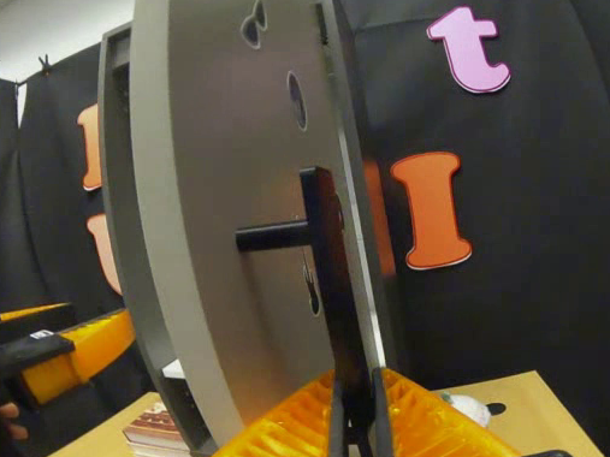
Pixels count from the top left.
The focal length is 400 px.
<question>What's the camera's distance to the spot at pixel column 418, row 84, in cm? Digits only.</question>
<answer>82.6</answer>
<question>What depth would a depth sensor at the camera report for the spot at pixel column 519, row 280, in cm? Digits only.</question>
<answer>83.7</answer>
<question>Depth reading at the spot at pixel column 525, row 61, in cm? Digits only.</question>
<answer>78.4</answer>
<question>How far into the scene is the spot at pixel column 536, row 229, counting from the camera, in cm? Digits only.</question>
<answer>81.8</answer>
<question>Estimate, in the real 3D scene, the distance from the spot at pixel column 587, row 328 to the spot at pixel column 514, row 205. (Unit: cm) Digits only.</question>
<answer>50.0</answer>
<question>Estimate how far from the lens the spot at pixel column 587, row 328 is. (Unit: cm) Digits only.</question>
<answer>84.9</answer>
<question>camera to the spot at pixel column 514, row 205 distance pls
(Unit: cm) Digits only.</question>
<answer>81.8</answer>
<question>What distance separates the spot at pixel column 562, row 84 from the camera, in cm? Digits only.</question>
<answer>77.4</answer>
